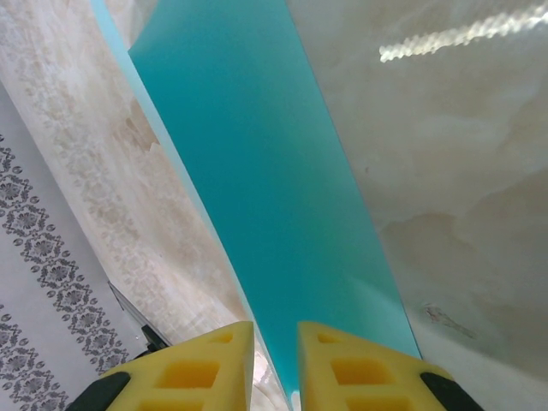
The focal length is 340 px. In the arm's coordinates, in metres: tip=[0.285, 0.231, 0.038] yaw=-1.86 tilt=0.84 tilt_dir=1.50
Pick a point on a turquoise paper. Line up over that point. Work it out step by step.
Turquoise paper: at (221, 64)
Spot straight below the gripper: (331, 291)
Error right in the picture: about -0.044 m
Error up in the picture: about 0.062 m
Picture right, in the arm's axes = (cos(yaw), sin(yaw)) = (cos(-1.86), sin(-1.86)) = (-0.285, -0.958)
Picture up, in the arm's axes = (-sin(yaw), cos(yaw)) = (0.958, -0.285)
Move = error right * picture right + error up * picture up = -0.044 * (-0.285, -0.958) + 0.062 * (0.958, -0.285) = (0.072, 0.024) m
New position = tip + move = (0.285, 0.231) + (0.072, 0.024) = (0.357, 0.255) m
Distance to move = sqrt(0.072^2 + 0.024^2) = 0.076 m
Lined up already (within 0.02 m)? 0.076 >= 0.02, so no
